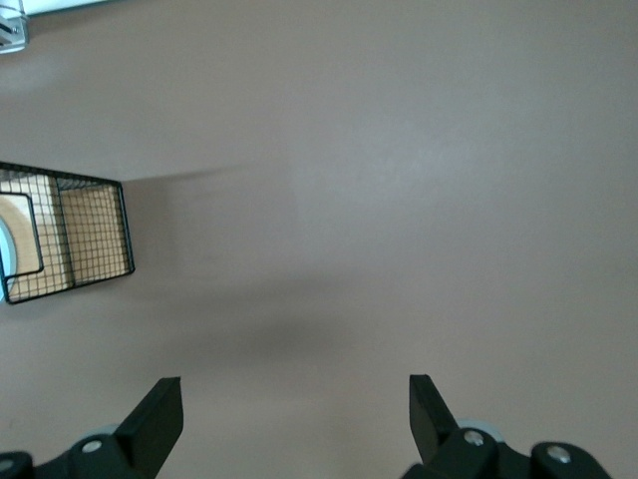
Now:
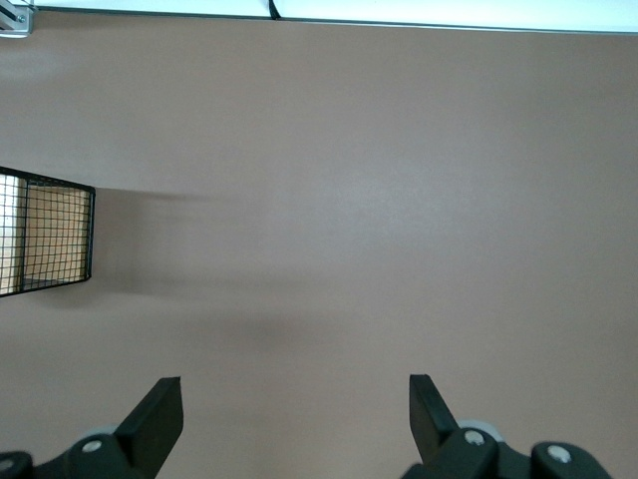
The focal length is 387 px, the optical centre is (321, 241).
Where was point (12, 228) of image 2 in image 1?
[52, 226]
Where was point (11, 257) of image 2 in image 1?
[58, 255]
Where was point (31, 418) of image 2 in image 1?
[110, 412]
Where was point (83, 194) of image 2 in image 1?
[111, 189]
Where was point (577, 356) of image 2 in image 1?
out of view
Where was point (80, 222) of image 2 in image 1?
[114, 216]
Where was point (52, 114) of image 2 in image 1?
[65, 118]
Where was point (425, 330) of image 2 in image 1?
[475, 257]
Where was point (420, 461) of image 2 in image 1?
on the gripper
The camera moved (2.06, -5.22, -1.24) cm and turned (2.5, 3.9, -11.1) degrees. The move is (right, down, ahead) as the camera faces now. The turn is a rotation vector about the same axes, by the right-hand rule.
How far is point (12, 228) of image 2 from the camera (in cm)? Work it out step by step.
In image 1: (52, 226)
Lens distortion: small
With the camera's turn undone = (52, 226) rotated by (-2.5, -3.9, 11.1) degrees = (19, 186)
Parallax in y = 186 - 228 = -42 px
Pixels from centre = 186 - 241 = -55 px
Depth = (focal length * move down - pixels from centre * move ahead) / parallax = (387 * (-5.22) - (-55) * (-1.24)) / (-42) = (-2020.14 - 68.2) / (-42) = -2088.34 / (-42) = 49.7 cm
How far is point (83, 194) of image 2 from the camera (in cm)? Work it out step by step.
In image 1: (111, 189)
Lens distortion: small
With the camera's turn undone = (111, 189) rotated by (-2.5, -3.9, 11.1) degrees = (90, 161)
Parallax in y = 161 - 194 = -33 px
Pixels from centre = 161 - 241 = -80 px
Depth = (focal length * move down - pixels from centre * move ahead) / parallax = (387 * (-5.22) - (-80) * (-1.24)) / (-33) = (-2020.14 - 99.2) / (-33) = -2119.34 / (-33) = 64.2 cm
